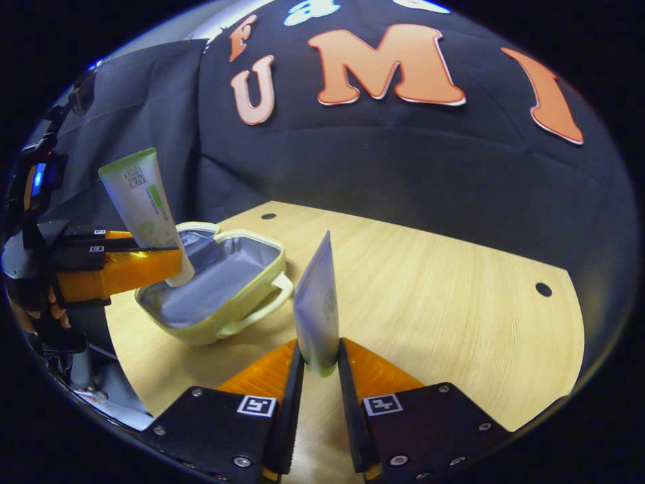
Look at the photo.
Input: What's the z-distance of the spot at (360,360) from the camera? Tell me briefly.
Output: Close to 4.1 inches.
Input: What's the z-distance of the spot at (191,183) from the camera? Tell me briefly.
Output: Close to 36.5 inches.
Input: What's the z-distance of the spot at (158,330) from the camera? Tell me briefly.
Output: Close to 11.8 inches.
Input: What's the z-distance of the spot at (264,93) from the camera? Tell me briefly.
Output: Close to 20.5 inches.
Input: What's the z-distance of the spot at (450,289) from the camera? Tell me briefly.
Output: Close to 13.3 inches.
